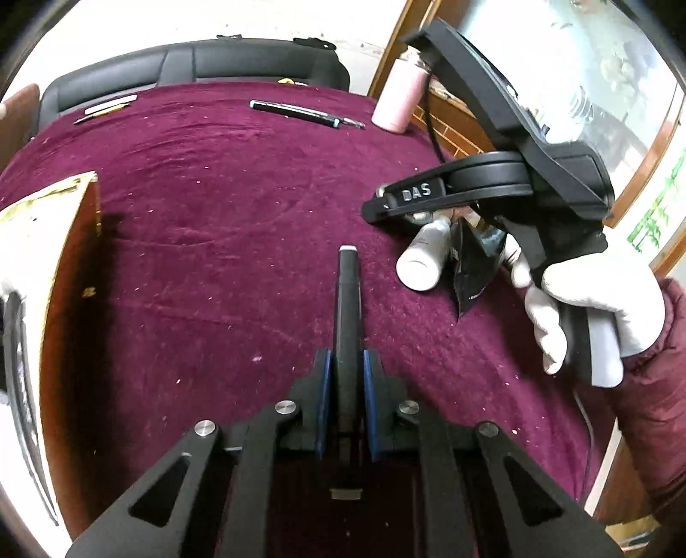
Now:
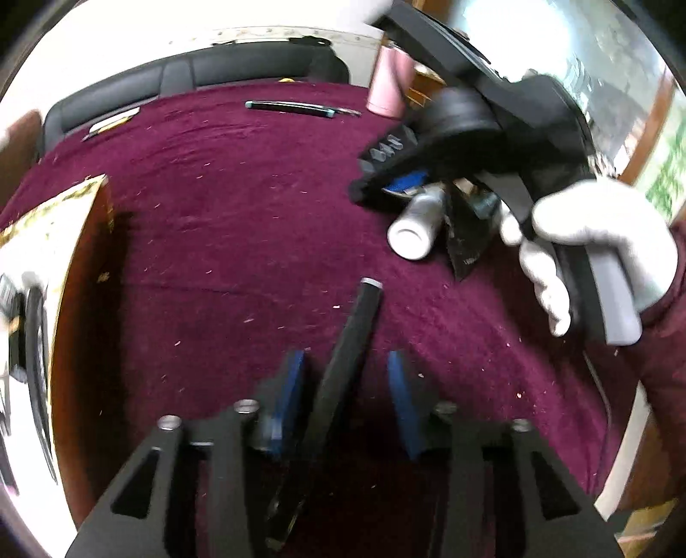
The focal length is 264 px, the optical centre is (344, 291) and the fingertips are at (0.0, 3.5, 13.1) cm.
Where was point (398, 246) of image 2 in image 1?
[406, 277]
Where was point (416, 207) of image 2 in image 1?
[424, 235]
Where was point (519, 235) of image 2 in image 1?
[527, 279]
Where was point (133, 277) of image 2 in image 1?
[122, 297]
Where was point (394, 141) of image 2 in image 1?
[422, 185]
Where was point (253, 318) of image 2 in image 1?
[260, 357]
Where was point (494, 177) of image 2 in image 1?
[512, 225]
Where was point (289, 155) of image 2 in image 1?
[293, 166]
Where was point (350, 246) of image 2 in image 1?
[360, 278]
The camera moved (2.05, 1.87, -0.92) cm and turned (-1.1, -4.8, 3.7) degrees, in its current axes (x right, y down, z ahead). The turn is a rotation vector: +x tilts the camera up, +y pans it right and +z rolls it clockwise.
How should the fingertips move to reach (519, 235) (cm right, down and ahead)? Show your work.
In image 1: (527, 279)
Lens distortion: too large to triangulate
Depth ≈ 11.8 cm
Right of the camera ≈ 9.5 cm
Down from the camera ≈ -3.0 cm
Offset = (right, down, depth) - fingertips = (9.5, -3.0, 11.8) - (0.0, 3.5, 13.1) = (9.5, -6.5, -1.3) cm
Would closing now pinch that exact spot? no
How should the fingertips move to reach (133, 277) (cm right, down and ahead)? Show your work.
In image 1: (122, 297)
Lens distortion: too large to triangulate
Depth ≈ 13.6 cm
Right of the camera ≈ -14.3 cm
Down from the camera ≈ -0.9 cm
Offset = (right, down, depth) - fingertips = (-14.3, -0.9, 13.6) - (0.0, 3.5, 13.1) = (-14.3, -4.4, 0.5) cm
Would closing now pinch that exact spot? no
